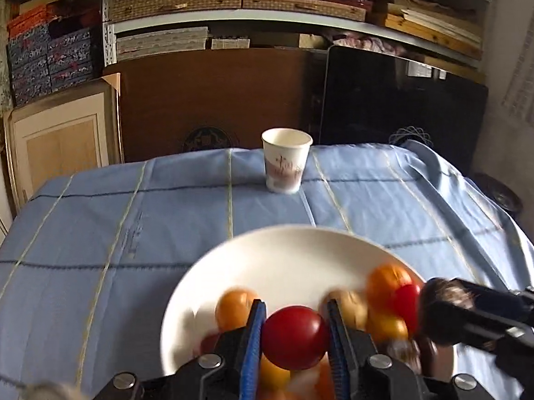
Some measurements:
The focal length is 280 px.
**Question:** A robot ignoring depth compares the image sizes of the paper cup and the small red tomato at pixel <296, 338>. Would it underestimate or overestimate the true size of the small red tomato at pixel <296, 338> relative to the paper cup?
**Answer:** overestimate

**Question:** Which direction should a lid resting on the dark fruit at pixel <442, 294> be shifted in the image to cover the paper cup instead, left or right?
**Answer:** left

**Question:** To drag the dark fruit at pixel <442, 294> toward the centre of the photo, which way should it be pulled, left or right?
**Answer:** left

